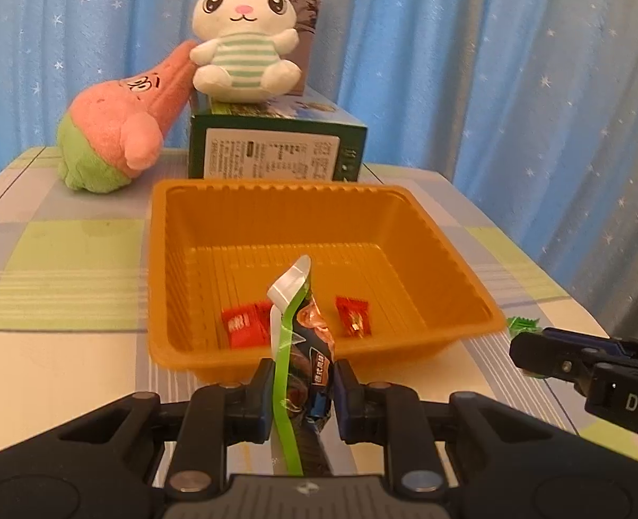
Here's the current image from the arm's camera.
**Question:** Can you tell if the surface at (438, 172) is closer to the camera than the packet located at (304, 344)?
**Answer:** Nope.

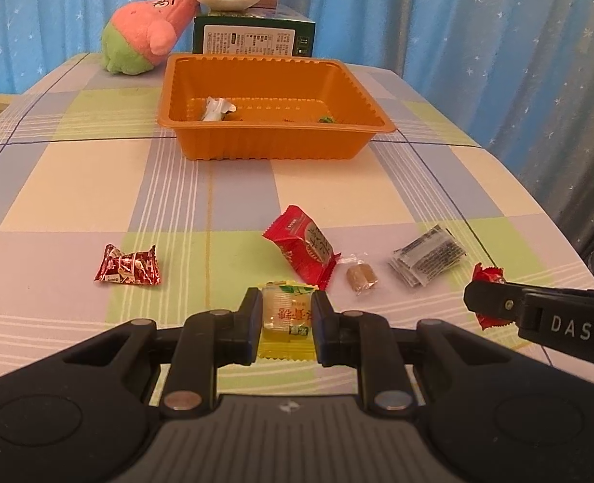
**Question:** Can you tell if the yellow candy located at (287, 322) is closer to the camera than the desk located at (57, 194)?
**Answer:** Yep.

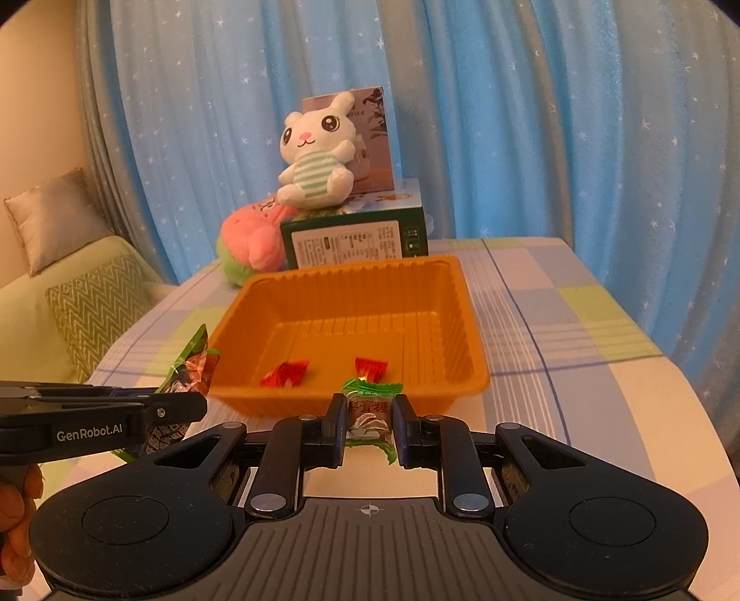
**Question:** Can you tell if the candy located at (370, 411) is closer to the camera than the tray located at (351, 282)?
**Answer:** Yep.

